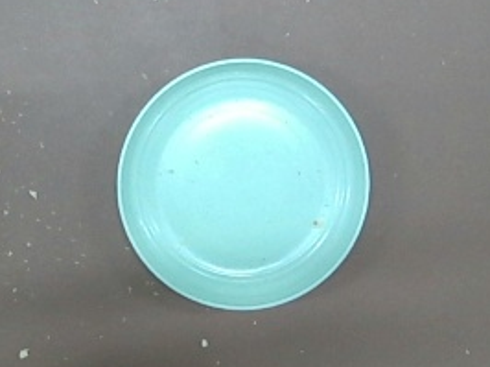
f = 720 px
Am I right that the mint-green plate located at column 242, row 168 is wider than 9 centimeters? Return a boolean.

true

